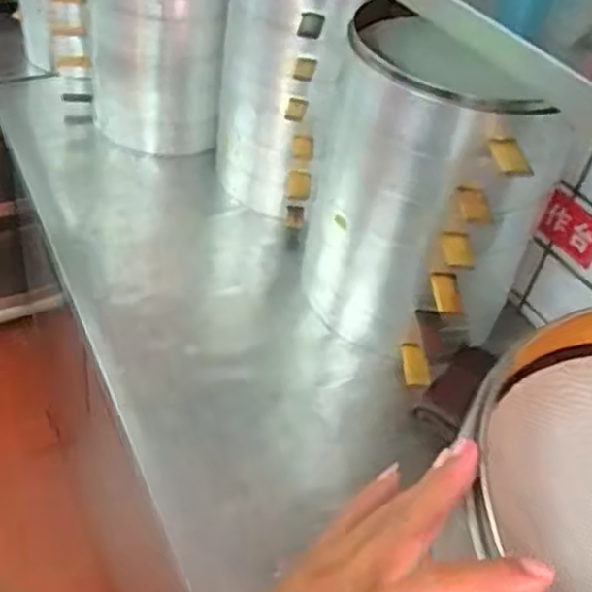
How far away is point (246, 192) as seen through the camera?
1203mm

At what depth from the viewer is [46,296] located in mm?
1814

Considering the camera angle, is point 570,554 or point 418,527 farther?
point 570,554

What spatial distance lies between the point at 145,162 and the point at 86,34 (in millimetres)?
255

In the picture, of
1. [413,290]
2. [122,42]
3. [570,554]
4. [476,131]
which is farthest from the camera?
[122,42]

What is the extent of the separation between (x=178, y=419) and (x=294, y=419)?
0.146m

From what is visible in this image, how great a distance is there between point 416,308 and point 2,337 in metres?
1.333

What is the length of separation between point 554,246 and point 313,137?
1.190ft

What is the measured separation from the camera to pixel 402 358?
989mm

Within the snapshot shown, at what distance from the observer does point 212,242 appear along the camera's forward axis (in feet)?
3.872

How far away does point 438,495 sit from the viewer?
34.5 cm

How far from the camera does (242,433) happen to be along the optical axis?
0.912m

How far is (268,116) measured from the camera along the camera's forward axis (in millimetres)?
1090

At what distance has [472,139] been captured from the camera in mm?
782

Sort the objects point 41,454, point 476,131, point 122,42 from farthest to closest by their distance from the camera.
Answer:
1. point 41,454
2. point 122,42
3. point 476,131

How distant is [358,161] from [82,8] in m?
0.620

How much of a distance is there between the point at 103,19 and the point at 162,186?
30.6 centimetres

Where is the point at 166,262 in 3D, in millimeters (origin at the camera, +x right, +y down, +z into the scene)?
(-206, -54, 1127)

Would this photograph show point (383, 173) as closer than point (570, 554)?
No

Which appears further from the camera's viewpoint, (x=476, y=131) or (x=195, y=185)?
(x=195, y=185)

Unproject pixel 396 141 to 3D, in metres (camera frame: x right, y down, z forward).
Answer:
(0.111, -0.174, 0.806)

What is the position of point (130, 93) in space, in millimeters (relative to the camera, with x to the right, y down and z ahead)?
(-293, -358, 1221)

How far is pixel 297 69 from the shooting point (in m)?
0.955
